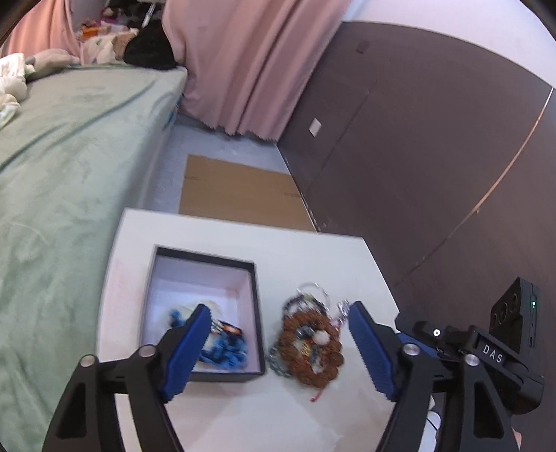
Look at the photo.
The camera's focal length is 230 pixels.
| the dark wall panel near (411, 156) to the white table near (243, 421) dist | 0.89 metres. |
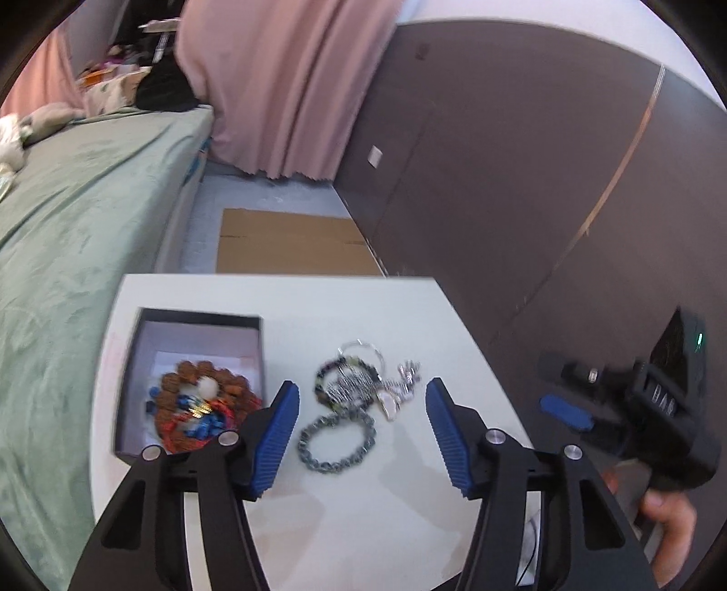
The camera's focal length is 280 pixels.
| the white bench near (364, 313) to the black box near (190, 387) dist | 0.21 metres. |
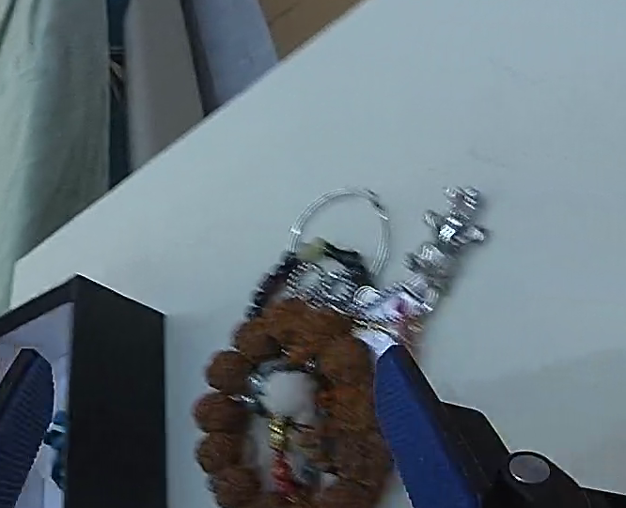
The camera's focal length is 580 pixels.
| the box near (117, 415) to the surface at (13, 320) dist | 0.09 metres. |
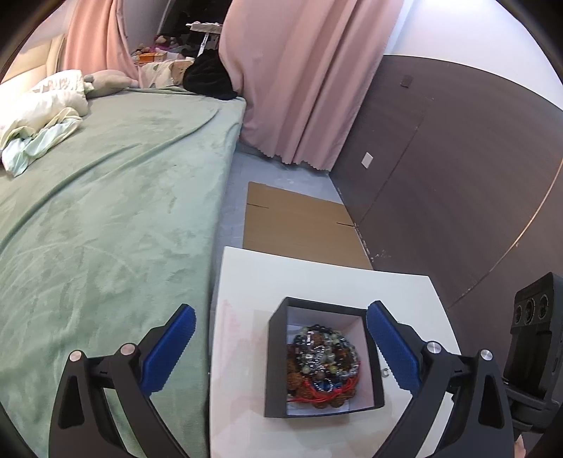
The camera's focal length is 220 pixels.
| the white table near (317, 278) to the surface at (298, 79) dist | 1.40 metres. |
